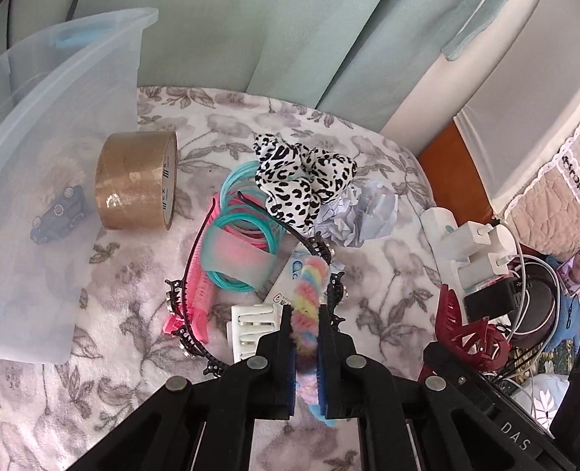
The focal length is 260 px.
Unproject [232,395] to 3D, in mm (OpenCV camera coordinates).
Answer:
(-17, 45, 62)

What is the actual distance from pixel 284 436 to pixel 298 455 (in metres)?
0.022

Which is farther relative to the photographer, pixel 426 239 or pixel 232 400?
pixel 426 239

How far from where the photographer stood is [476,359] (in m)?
0.126

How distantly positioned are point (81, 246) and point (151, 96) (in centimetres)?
25.0

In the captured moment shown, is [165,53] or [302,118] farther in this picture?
[302,118]

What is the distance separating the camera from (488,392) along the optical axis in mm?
88

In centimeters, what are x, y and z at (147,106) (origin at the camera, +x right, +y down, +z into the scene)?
(-20.5, -18.6, 29.7)

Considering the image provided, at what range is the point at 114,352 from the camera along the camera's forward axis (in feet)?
0.505

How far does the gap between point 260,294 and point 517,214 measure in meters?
0.361

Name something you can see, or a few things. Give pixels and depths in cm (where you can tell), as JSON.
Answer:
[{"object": "white clip", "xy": [252, 327], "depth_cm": 15.7}, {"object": "leopard scrunchie", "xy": [302, 184], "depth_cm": 16.2}, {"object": "clear plastic container", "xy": [41, 167]}, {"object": "small dark toy car", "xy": [60, 213]}, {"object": "brown tape roll", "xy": [134, 180], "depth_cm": 15.7}, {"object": "black headband", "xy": [188, 326], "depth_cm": 16.4}]

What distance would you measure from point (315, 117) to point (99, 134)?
0.305 m

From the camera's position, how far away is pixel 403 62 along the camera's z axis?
281 millimetres

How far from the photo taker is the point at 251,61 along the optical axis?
297mm

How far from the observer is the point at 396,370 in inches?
8.33

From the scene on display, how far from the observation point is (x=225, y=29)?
0.813 ft

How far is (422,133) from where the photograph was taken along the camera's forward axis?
16.21 inches

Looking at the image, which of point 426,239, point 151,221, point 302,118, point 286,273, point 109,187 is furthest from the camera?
point 302,118
